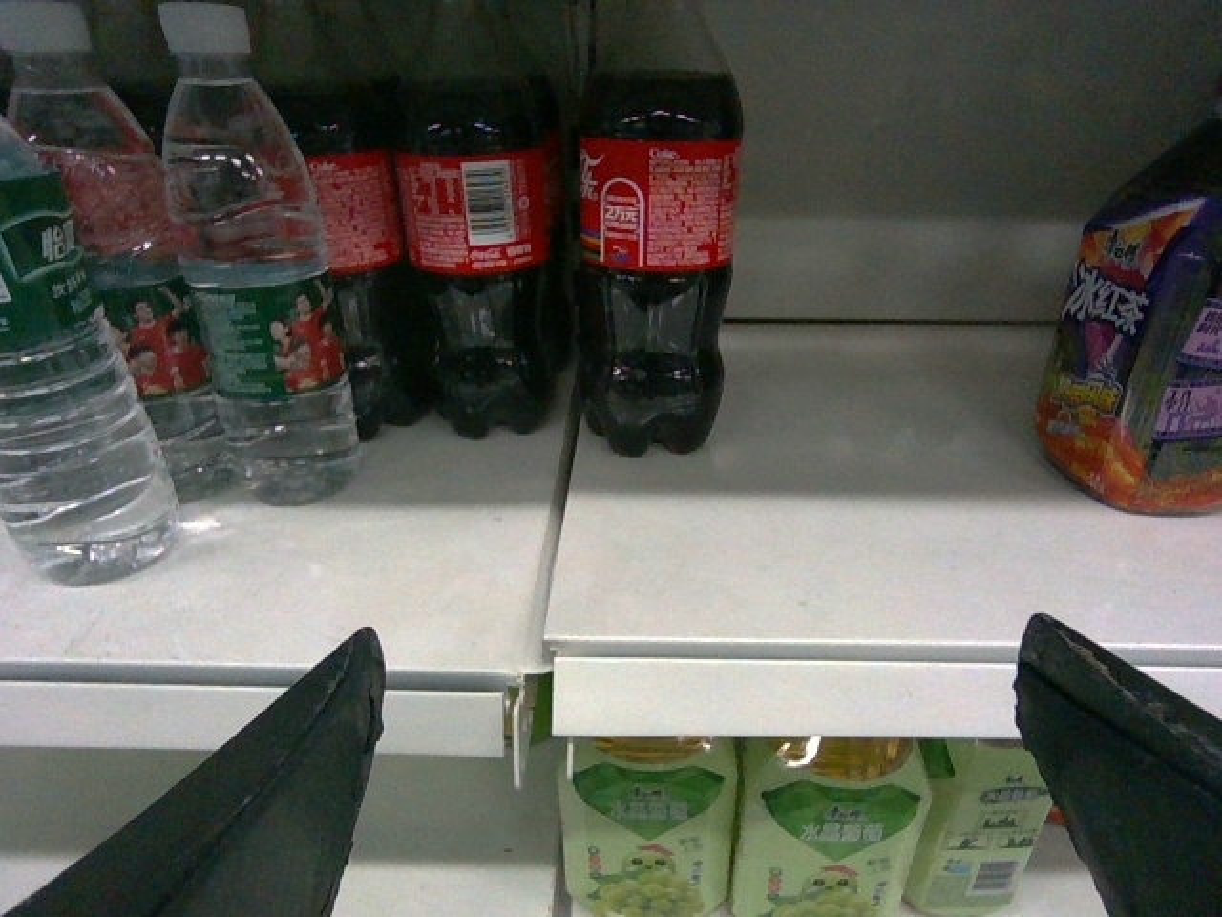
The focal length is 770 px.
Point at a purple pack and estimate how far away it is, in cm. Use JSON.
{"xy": [1146, 344], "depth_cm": 33.3}
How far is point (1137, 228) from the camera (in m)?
0.33
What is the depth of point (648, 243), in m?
0.36
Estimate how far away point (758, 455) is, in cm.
42.2
